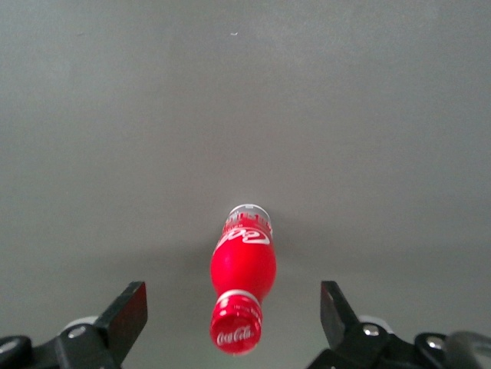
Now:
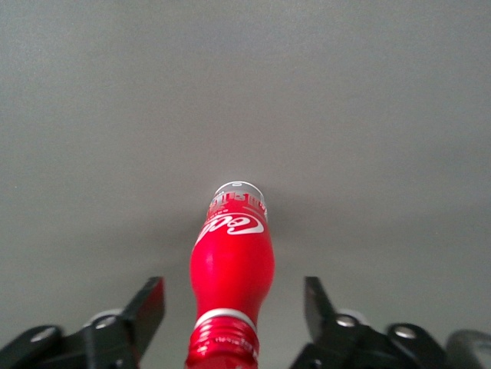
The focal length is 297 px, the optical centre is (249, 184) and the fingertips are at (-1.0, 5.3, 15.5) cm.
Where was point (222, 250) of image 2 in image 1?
[237, 253]
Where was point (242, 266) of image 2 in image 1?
[252, 265]
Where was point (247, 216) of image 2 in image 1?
[257, 231]
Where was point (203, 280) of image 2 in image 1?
[222, 273]
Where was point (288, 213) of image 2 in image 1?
[290, 235]
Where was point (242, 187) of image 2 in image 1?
[253, 209]
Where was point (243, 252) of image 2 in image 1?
[253, 256]
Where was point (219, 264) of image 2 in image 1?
[234, 262]
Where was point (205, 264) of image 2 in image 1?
[224, 262]
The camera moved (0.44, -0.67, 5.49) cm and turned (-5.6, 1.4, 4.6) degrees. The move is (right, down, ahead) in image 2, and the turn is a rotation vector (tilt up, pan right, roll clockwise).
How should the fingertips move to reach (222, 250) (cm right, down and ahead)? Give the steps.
In image 1: (237, 253)
Lens distortion: small
With the camera's turn undone = (237, 253) rotated by (5.6, -1.4, -4.6) degrees = (234, 224)
Parallax in y = 224 − 250 = -26 px
Pixels from centre = 224 − 184 = 40 px
Depth = (focal length × move down − pixels from centre × move ahead) / parallax = (297 × (-0.67) − 40 × 5.49) / (-26) = (-198.99 − 219.6) / (-26) = -418.59 / (-26) = 16.1 cm
Right of the camera = (x − centre x) × depth / focal length = (222 − 249) × 16.1 / 297 = -1.5 cm
Down from the camera = (y − centre y) × depth / focal length = (250 − 184) × 16.1 / 297 = 3.6 cm
Offset = (right, down, depth) − fingertips = (-1.5, 3.6, 16.1) − (-1.0, 5.3, 15.5) = (-0.5, -1.7, 0.6) cm
Is that point where the fingertips would close? maybe
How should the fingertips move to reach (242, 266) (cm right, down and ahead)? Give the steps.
In image 1: (252, 265)
Lens distortion: small
With the camera's turn undone = (252, 265) rotated by (5.6, -1.4, -4.6) degrees = (250, 234)
Parallax in y = 234 − 266 = -32 px
Pixels from centre = 234 − 184 = 50 px
Depth = (focal length × move down − pixels from centre × move ahead) / parallax = (297 × (-0.67) − 50 × 5.49) / (-32) = (-198.99 − 274.5) / (-32) = -473.49 / (-32) = 14.8 cm
Right of the camera = (x − centre x) × depth / focal length = (242 − 249) × 14.8 / 297 = -0.3 cm
Down from the camera = (y − centre y) × depth / focal length = (266 − 184) × 14.8 / 297 = 4.1 cm
Offset = (right, down, depth) − fingertips = (-0.3, 4.1, 14.8) − (-1.0, 5.3, 15.5) = (0.7, -1.2, -0.7) cm
Is that point where the fingertips would close? maybe
